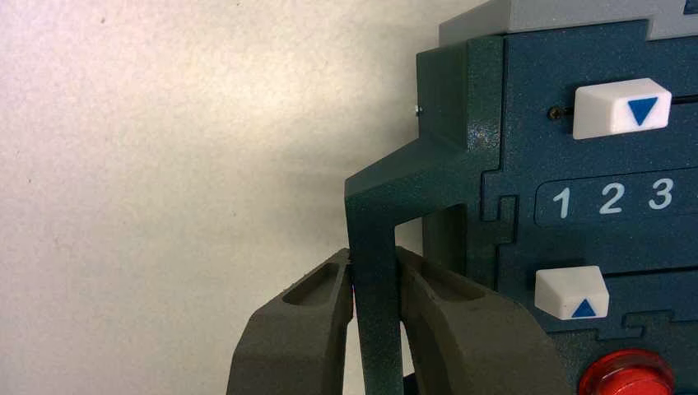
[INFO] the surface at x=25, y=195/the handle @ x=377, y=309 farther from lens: The surface at x=25, y=195.
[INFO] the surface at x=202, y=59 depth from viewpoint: 0.173 m.
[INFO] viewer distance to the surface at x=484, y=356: 0.070 m.
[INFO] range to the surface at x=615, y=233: 0.119 m.
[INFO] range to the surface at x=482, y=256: 0.119 m.
